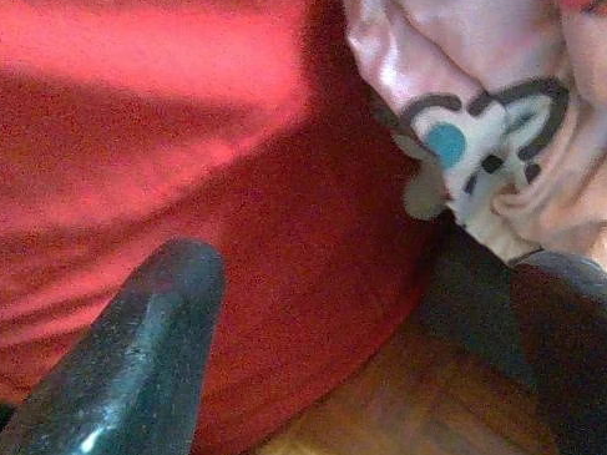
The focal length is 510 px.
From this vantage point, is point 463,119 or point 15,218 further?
point 463,119

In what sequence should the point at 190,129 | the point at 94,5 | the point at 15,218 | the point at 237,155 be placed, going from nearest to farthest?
the point at 94,5 → the point at 15,218 → the point at 190,129 → the point at 237,155

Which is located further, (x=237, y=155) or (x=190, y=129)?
(x=237, y=155)

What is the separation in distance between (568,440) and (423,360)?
574 millimetres

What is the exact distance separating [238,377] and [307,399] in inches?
5.94

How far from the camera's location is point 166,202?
245 mm

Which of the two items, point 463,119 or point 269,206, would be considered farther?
point 269,206

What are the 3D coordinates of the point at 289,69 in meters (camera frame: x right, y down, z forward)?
(-0.007, -0.084, 0.271)

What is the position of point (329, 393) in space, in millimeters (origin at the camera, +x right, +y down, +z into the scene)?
(32, 207, 623)

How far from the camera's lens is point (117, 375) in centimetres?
6.2

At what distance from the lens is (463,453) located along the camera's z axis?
0.575 meters

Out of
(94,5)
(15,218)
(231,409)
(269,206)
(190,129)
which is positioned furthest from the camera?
(231,409)

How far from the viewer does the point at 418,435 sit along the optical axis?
0.591 meters

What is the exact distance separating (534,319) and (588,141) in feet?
0.695

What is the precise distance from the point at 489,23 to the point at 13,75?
8.85 inches

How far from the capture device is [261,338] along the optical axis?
1.437 feet

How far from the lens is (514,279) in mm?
100

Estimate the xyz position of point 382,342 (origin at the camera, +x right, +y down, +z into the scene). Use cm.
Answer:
(9.7, 14.2, 61.8)

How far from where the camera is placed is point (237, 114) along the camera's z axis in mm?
242

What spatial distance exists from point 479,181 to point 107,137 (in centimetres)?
24.5

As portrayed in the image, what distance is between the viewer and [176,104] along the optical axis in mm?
201

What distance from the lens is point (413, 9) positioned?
279 mm

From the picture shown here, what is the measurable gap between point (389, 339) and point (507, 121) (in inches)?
16.43
